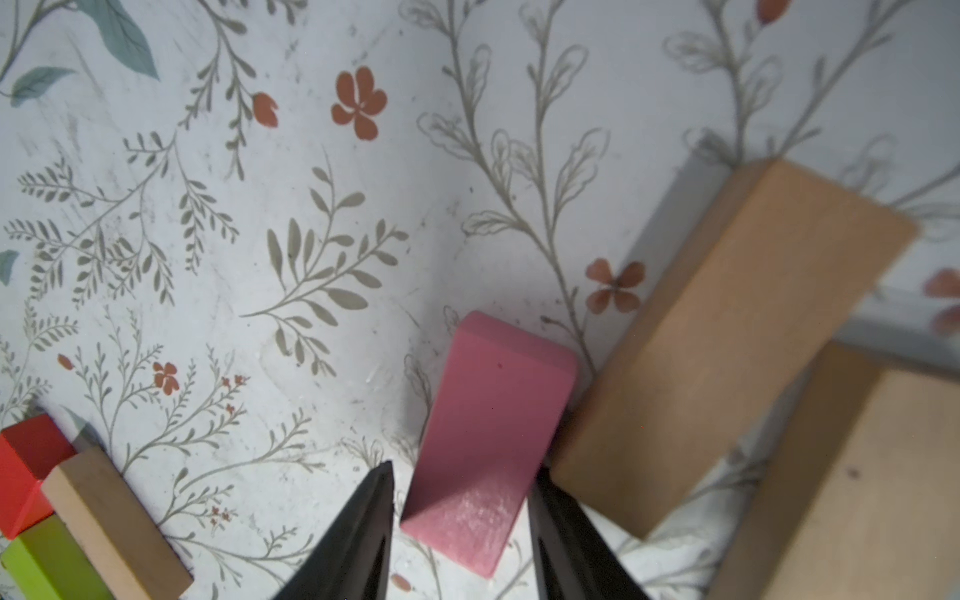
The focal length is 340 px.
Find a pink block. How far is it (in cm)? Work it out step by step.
Location: (518, 413)
Endpoints: (428, 422), (538, 468)
Apparent size = sqrt((538 - 428)^2 + (468 - 422)^2) = 119 px
True size ≈ 2.8 cm
Depth = focal length * true size / apparent size = 340 * 2.8 / 119 = 8.0 cm
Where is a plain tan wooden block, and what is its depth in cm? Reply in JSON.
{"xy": [118, 536], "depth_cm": 14.5}
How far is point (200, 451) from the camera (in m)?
0.137
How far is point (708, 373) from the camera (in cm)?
6.7
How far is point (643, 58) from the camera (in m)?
0.071
